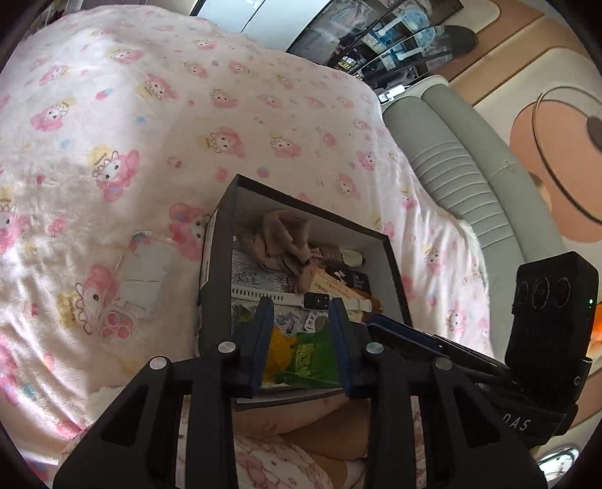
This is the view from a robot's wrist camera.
How far away does the spot at (141,211) sit from the point where this was shot? Tell me briefly.

In camera coordinates, the spot at (141,211) has a depth of 9.9 inches.

How far away does the spot at (425,272) sit from the point where this was shot? Tell me briefly.

In camera coordinates, the spot at (425,272) has a depth of 21.0 inches.

How far away does the spot at (285,303) sit from the point where this was shot? Tell me briefly.

In camera coordinates, the spot at (285,303) has a depth of 11.4 inches.

